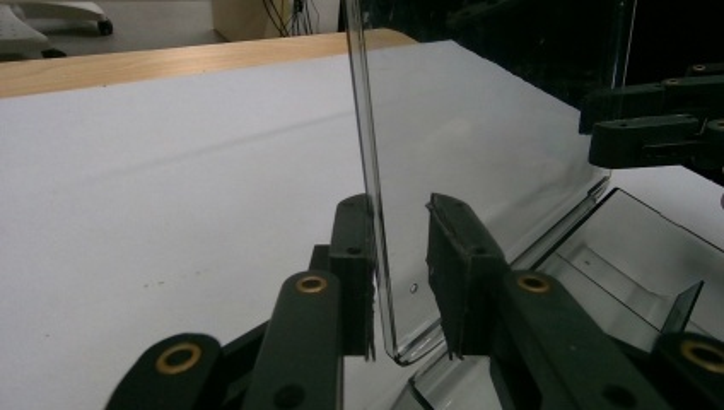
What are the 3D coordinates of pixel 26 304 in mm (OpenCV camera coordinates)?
(-130, 39, 143)

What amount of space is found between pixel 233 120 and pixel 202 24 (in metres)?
1.872

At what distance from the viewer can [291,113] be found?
0.917 ft

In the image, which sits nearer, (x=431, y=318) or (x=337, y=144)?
(x=431, y=318)

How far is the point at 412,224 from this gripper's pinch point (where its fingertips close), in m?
0.016

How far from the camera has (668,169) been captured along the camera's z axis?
34.1 cm

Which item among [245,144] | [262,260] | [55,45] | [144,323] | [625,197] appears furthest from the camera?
[55,45]

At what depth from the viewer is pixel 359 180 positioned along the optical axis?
0.240 meters

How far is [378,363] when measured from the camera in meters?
0.155

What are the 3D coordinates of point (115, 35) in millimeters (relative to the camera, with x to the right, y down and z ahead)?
(-1040, -716, 1545)

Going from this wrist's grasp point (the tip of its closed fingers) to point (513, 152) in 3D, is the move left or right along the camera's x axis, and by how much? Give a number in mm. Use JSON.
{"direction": "right", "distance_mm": 49}

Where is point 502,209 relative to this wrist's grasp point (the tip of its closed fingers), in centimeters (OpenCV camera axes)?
(4.6, -0.6, 3.4)

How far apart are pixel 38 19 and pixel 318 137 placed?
6.136 ft

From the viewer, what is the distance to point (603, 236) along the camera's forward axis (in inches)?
8.86

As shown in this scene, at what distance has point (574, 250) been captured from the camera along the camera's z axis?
231 mm

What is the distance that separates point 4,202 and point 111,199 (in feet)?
0.143

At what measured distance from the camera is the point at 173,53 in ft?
1.147

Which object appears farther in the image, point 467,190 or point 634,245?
point 634,245

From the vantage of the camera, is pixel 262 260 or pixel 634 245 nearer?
pixel 262 260

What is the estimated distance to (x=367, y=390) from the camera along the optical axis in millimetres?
145

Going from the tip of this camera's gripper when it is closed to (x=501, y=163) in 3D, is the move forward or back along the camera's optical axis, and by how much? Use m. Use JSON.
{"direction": "forward", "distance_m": 0.023}

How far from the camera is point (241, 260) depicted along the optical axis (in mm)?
177

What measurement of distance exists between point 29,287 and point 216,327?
0.247 ft

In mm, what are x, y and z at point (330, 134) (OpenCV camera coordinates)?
(-23, -52, 271)

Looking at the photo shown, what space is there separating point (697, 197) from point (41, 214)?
46.0cm

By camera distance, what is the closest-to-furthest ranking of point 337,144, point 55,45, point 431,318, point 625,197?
point 431,318 → point 625,197 → point 337,144 → point 55,45

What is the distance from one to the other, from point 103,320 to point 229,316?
0.047m
